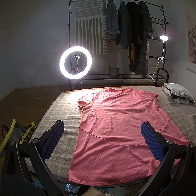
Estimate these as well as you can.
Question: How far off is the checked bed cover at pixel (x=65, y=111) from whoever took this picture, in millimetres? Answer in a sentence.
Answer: The z-distance from the camera to the checked bed cover at pixel (x=65, y=111) is 513 millimetres.

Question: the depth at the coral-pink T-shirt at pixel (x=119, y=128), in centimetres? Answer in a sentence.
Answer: In this image, the depth of the coral-pink T-shirt at pixel (x=119, y=128) is roughly 36.4 centimetres.

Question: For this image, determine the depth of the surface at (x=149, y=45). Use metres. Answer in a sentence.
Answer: The distance from the camera to the surface at (x=149, y=45) is 1.327 metres.

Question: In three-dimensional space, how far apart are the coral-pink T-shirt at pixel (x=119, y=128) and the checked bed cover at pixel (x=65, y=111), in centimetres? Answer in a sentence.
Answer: The segment joining the coral-pink T-shirt at pixel (x=119, y=128) and the checked bed cover at pixel (x=65, y=111) has a length of 32.0 centimetres.

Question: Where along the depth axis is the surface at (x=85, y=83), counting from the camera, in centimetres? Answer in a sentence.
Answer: The range from the camera to the surface at (x=85, y=83) is 165.0 centimetres.

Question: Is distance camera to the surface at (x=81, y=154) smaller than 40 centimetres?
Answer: yep

